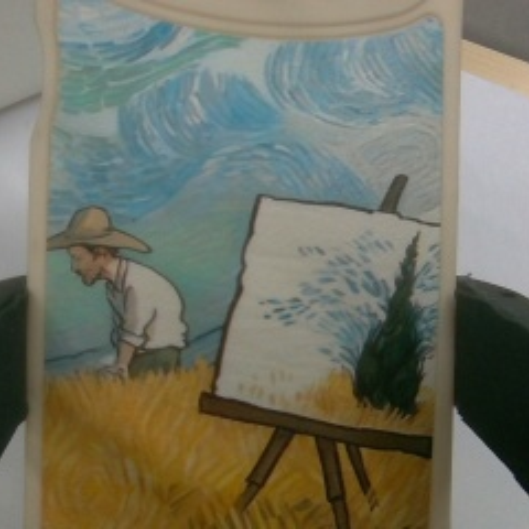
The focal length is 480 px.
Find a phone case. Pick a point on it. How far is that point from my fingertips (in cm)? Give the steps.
Where the fingertips would meet: pixel (233, 292), depth: about 11.2 cm
Phone case: pixel (243, 274), depth: about 7.5 cm
Ahead = object depth - fingertip depth = 7.5 - 11.2 = -3.7 cm
Right of the fingertips: about -0.1 cm
Down from the fingertips: about -0.5 cm
Total distance = sqrt(ahead^2 + right^2 + down^2) = sqrt((-3.7)^2 + (-0.1)^2 + (-0.5)^2) = 3.7 cm
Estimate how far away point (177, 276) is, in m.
0.076
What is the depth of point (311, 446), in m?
0.078
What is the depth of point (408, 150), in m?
0.077
